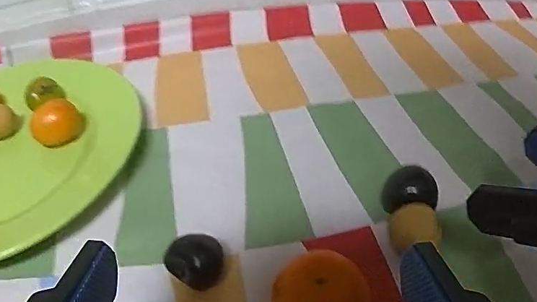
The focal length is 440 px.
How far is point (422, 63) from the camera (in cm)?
36.2
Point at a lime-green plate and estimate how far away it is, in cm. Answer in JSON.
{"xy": [24, 188], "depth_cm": 25.2}
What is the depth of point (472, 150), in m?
0.270
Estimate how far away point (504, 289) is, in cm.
18.5
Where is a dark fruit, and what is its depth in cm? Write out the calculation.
Position in the image: (193, 257)
Edge pixels: (164, 262), (224, 262)
Size in pixels = 224 - 164 = 60 px
True size ≈ 2.8 cm
Depth = focal length · true size / size in pixels = 440 · 2.8 / 60 = 20.5 cm
